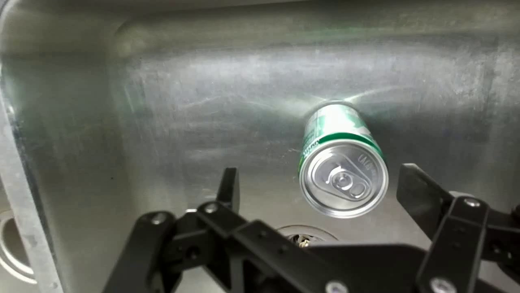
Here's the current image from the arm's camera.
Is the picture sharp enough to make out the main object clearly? Yes, it's fairly clear
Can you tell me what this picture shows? A green and silver drink can sits in a metal sink near the drain, with a black gripper reaching in from the bottom of the view.
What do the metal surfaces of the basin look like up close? Dull grey with faint scuffs
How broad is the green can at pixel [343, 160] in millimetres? 51 millimeters
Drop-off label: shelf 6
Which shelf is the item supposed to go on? Shelf 6
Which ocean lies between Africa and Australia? The Indian Ocean lies between Africa and Australia.
